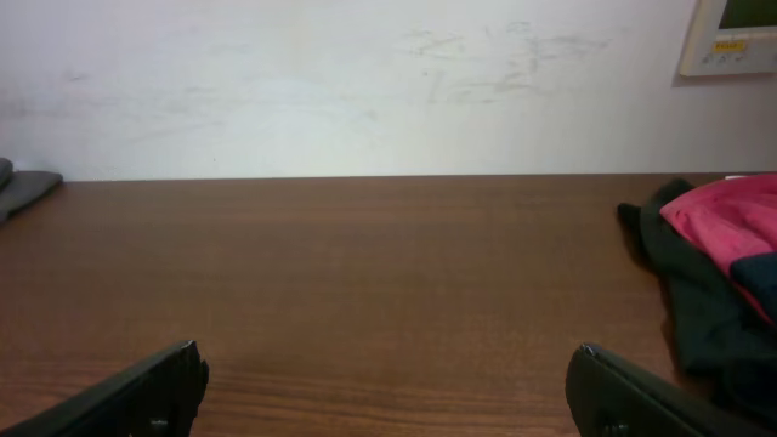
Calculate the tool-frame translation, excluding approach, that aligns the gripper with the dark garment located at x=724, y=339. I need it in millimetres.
254 millimetres to the right and 134 millimetres down
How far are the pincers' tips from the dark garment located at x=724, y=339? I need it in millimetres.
329 millimetres
